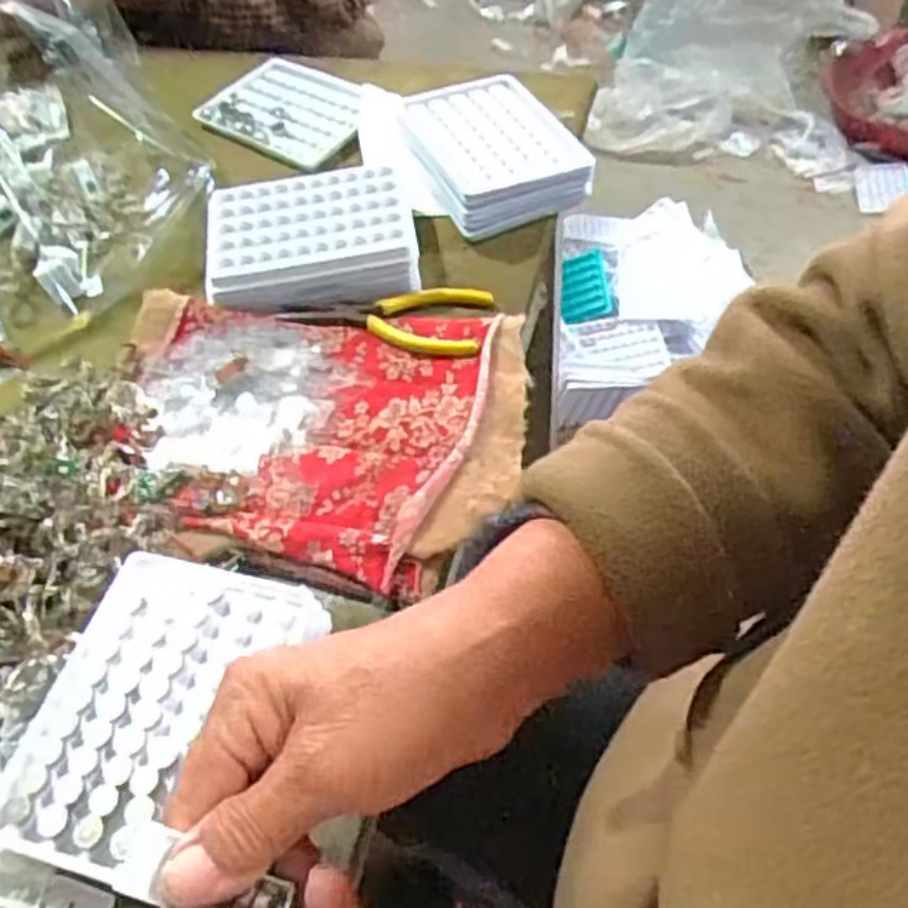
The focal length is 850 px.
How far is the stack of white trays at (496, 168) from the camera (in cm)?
57.5
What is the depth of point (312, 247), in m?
0.516
